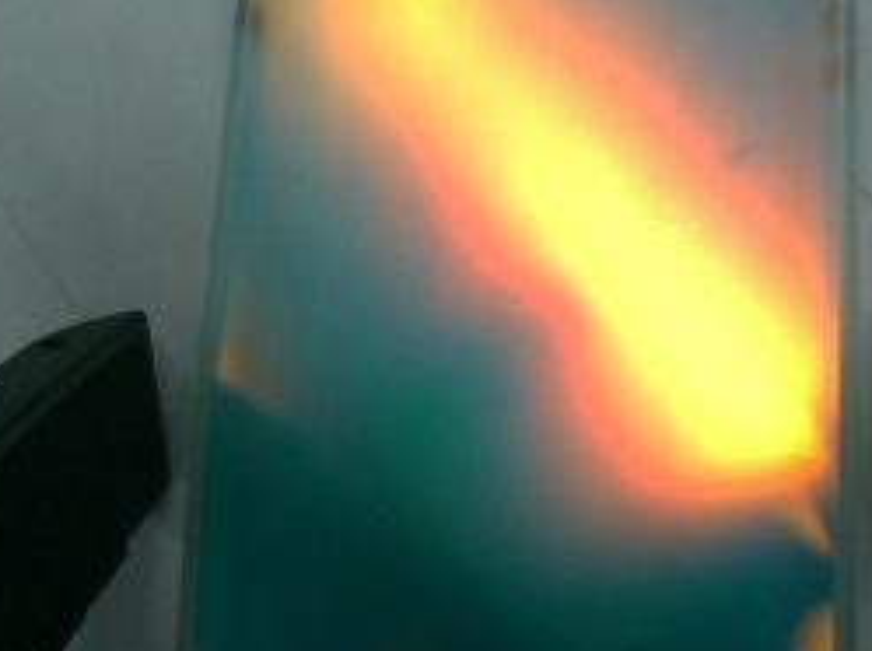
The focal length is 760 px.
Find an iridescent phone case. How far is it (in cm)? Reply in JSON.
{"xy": [513, 537], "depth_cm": 8.2}
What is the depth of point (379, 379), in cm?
8.6
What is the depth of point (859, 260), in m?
0.094
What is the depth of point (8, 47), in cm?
9.9
